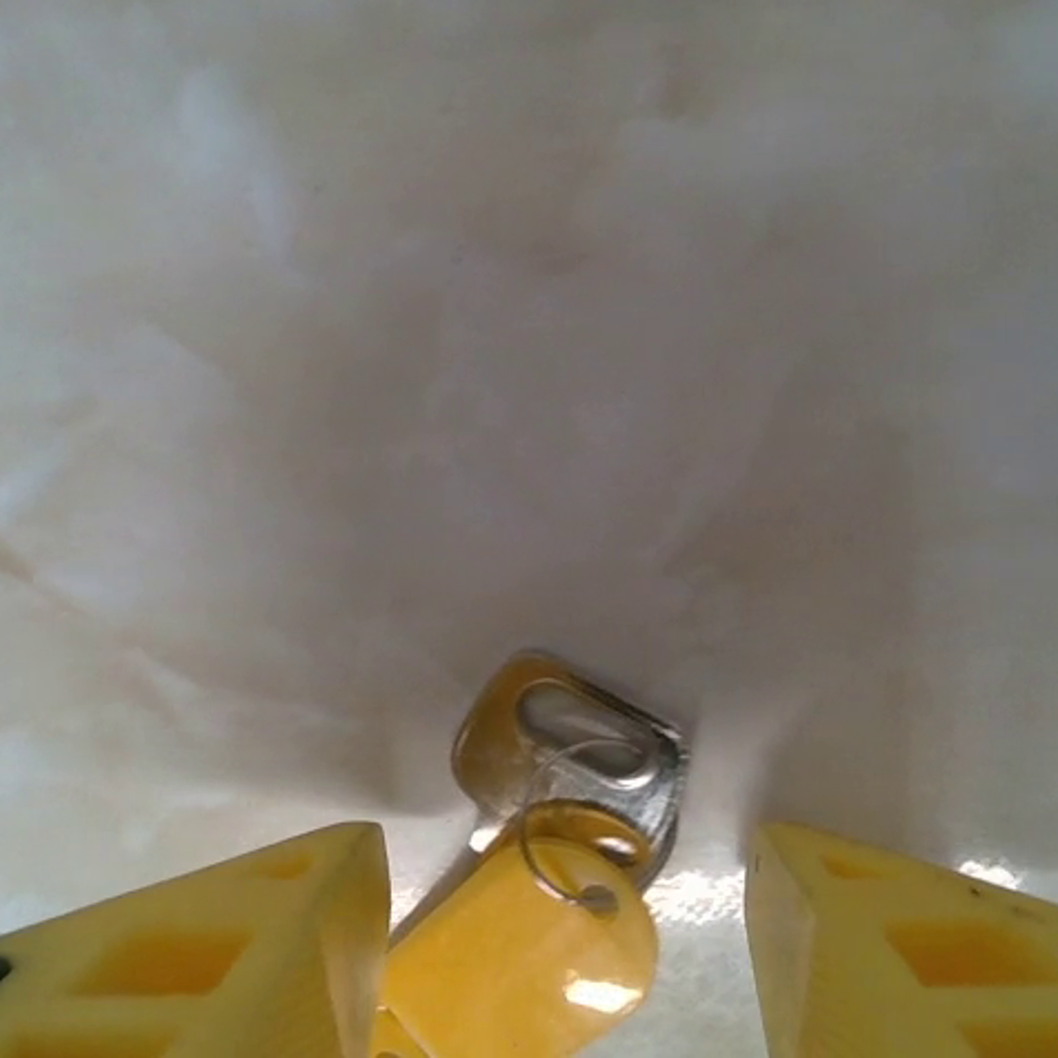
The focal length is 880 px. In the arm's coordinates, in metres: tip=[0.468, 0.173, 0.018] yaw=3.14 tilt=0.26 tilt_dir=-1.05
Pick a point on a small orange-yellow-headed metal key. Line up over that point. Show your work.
Small orange-yellow-headed metal key: pixel (530, 936)
Going straight down, the gripper lands at: (570, 857)
Error right in the image ≈ -0.004 m
Error up in the image ≈ -0.009 m
Image right, in the arm's axes = (cos(yaw), sin(yaw)) = (cos(3.14), sin(3.14)) = (-1.000, 0.002)
Image up, in the arm's axes = (-sin(yaw), cos(yaw)) = (-0.002, -1.000)
Move = error right × image right + error up × image up = -0.004 × (-1.000, 0.002) + (-0.009) × (-0.002, -1.000) = (0.004, 0.009) m
Target = tip + move = (0.468, 0.173) + (0.004, 0.009) = (0.472, 0.182) m
Distance to move = √(0.004² + 0.009²) = 0.010 m
Already lined up (within 0.02 m)? 0.010 < 0.02, so yes
